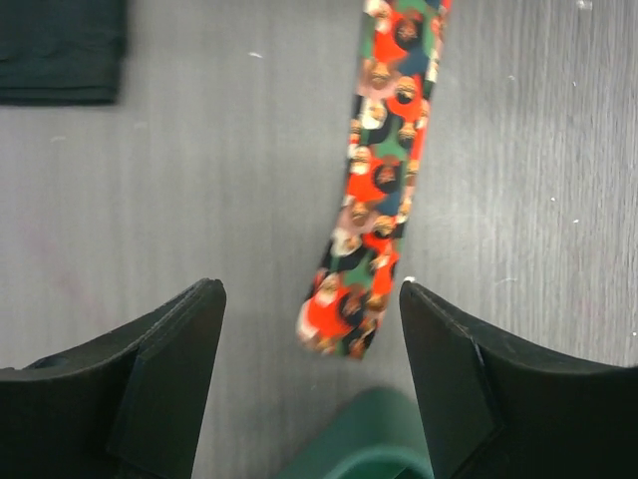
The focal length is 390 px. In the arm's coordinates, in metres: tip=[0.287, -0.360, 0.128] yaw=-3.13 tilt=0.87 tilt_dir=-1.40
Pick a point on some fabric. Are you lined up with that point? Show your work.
Fabric: at (342, 313)
Where the gripper would land if it went straight down: (335, 271)
Error right in the picture ≈ 0.005 m
Error up in the picture ≈ -0.022 m
Picture right, in the arm's axes = (cos(yaw), sin(yaw)) = (cos(-3.13), sin(-3.13)) = (-1.000, -0.012)
Picture up, in the arm's axes = (-sin(yaw), cos(yaw)) = (0.012, -1.000)
Move = error right · picture right + error up · picture up = 0.005 · (-1.000, -0.012) + (-0.022) · (0.012, -1.000) = (-0.005, 0.022) m
Target = tip + move = (0.287, -0.360) + (-0.005, 0.022) = (0.282, -0.338) m
Distance to move = √((-0.005)² + 0.022²) = 0.023 m
Lined up (within 0.02 m)? 0.023 ≥ 0.02, so no
